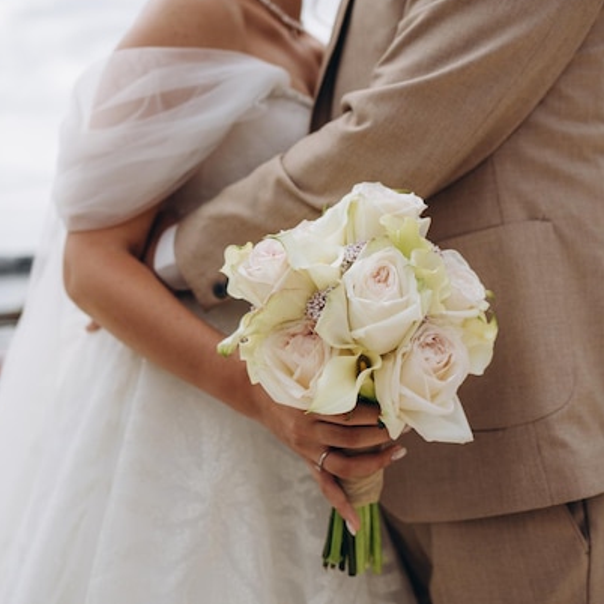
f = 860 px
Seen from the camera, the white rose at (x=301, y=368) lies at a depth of 0.655 meters.
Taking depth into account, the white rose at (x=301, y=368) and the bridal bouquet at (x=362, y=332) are 0.060 meters apart.
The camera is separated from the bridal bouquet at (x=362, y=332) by 0.627 meters.
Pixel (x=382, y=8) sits 0.845 meters from the camera.
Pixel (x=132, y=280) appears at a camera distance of 0.872 meters.
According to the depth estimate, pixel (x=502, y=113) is 0.765 meters from the camera.
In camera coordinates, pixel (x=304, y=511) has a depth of 0.911 meters.
